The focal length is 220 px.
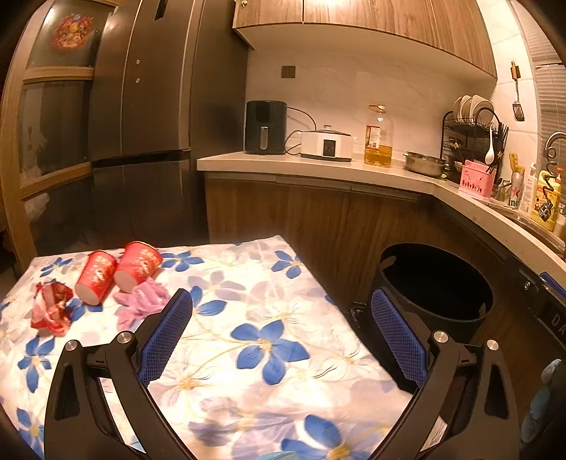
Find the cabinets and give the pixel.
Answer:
(371,21)

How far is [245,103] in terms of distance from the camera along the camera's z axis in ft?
4.005

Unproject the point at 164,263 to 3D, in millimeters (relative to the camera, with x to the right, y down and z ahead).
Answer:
(-233, 64, 388)

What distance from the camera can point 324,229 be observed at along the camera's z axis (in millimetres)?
875

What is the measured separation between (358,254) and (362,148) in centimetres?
70.2

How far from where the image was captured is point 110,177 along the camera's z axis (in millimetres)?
826

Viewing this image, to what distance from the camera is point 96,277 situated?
0.250 meters

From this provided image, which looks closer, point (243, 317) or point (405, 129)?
point (243, 317)

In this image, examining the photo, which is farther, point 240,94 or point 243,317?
point 240,94

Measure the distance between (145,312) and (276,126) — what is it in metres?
1.063

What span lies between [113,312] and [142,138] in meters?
0.764

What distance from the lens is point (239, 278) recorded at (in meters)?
0.398

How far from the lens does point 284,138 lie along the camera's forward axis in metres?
1.111

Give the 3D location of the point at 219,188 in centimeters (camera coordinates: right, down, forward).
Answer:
(-26.1, -18.3, 89.0)

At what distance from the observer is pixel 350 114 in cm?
113.8

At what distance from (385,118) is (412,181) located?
0.462 m

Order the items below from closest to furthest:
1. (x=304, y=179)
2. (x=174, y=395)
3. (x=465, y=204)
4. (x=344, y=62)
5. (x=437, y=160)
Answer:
(x=174, y=395) → (x=465, y=204) → (x=304, y=179) → (x=437, y=160) → (x=344, y=62)

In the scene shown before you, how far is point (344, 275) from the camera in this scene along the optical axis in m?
0.944
